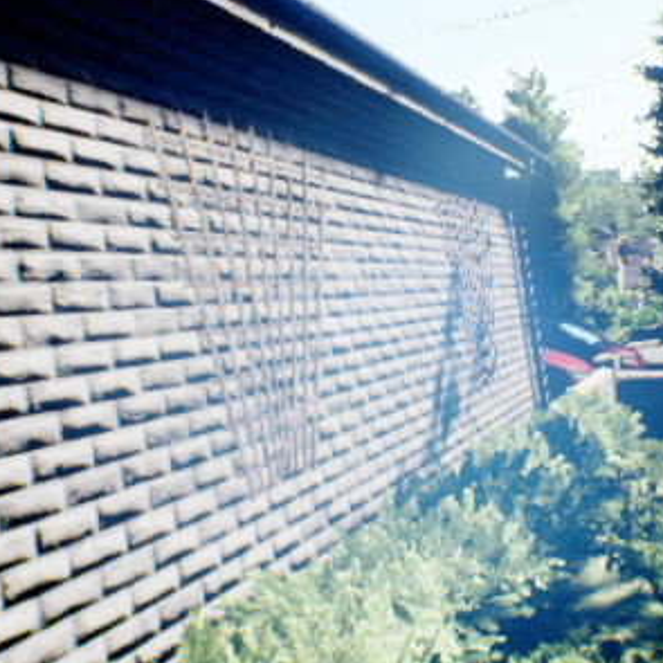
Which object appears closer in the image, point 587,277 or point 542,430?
point 542,430

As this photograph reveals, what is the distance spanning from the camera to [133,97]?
3.32 meters

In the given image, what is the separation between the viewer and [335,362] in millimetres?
4588

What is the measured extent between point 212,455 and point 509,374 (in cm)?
467

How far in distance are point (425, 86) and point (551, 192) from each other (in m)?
19.7

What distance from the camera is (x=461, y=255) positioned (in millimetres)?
6680

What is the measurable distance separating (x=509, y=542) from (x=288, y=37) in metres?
3.15

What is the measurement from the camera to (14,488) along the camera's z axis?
276cm

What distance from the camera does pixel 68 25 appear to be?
305 centimetres

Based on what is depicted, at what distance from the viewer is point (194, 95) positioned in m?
3.67

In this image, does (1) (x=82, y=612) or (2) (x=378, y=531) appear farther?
(2) (x=378, y=531)

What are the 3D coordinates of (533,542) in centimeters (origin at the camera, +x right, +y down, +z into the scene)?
(133, 135, 476)

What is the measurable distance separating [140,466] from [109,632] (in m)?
0.58

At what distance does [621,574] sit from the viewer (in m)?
4.67

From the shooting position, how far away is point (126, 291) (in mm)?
3221

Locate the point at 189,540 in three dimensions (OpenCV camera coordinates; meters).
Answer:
(-0.56, 0.86, 3.43)

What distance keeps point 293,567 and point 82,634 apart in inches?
50.7

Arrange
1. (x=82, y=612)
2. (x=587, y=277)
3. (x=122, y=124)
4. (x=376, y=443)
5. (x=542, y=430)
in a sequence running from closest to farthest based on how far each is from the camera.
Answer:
(x=82, y=612) → (x=122, y=124) → (x=376, y=443) → (x=542, y=430) → (x=587, y=277)

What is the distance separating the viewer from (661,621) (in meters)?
4.57

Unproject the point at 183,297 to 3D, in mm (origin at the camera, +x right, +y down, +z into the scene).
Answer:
(-648, -178, 3499)

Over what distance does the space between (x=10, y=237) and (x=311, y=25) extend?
205cm

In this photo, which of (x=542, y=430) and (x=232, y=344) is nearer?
(x=232, y=344)

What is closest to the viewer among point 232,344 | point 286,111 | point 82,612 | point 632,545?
point 82,612
